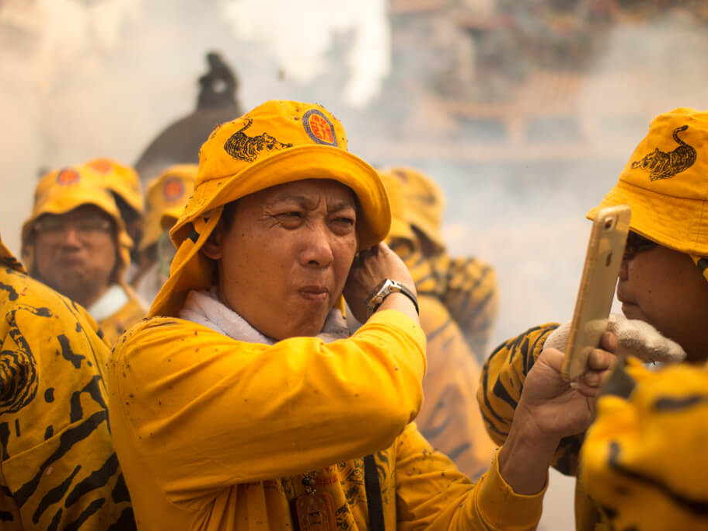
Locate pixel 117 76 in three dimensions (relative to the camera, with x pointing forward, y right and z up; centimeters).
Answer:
(691, -252, 202)

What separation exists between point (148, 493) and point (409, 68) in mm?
6759

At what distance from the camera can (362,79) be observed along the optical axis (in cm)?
757

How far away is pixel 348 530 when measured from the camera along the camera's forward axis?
5.25 feet

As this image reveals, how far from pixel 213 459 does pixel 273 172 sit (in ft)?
2.24

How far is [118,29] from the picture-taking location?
6893mm

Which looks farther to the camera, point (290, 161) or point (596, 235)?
point (290, 161)

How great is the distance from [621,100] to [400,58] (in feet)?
8.03

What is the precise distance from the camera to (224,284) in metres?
1.74

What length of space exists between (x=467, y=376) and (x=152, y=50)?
5.13m

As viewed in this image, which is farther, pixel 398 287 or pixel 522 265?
pixel 522 265

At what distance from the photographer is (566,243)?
659 cm

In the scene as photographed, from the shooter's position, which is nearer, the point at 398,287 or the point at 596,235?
the point at 596,235

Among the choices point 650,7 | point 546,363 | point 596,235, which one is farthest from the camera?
point 650,7

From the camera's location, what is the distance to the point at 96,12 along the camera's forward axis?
671cm

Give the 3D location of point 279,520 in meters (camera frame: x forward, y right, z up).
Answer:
(1.51, -0.17, -0.59)

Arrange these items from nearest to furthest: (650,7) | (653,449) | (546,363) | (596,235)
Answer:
(653,449)
(596,235)
(546,363)
(650,7)

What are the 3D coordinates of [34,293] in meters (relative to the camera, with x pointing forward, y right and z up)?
(1.92, -0.95, -0.08)

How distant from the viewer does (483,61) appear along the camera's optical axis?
291 inches

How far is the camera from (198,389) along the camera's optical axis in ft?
4.50

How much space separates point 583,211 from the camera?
676 centimetres

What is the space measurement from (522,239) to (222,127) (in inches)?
219

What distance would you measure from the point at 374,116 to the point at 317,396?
648 centimetres
